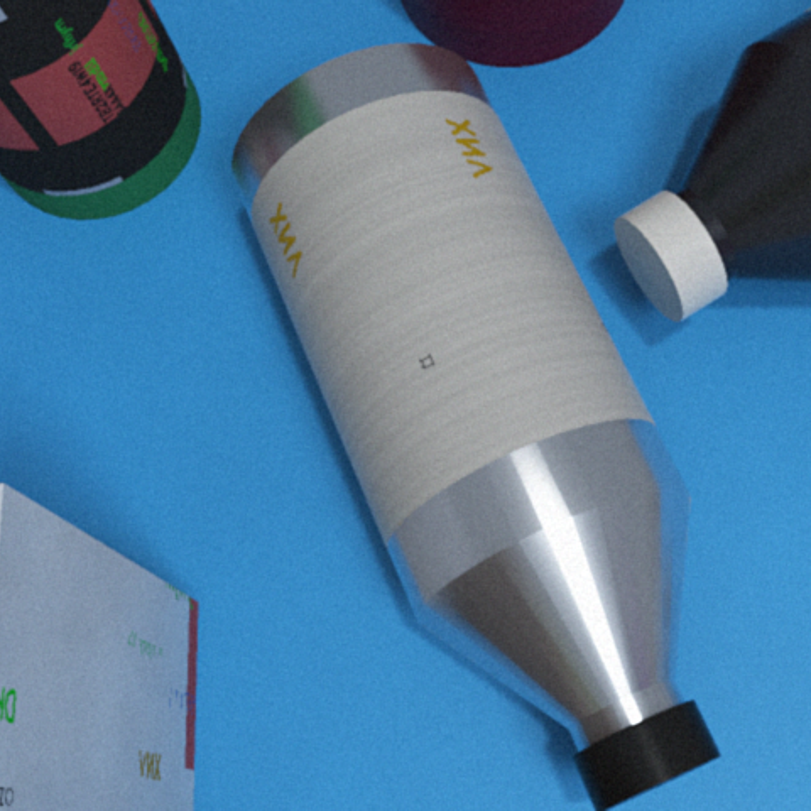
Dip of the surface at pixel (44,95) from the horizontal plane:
90°
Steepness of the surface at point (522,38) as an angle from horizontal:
89°
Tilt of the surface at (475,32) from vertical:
1°
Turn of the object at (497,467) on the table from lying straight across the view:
68°
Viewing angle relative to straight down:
21°
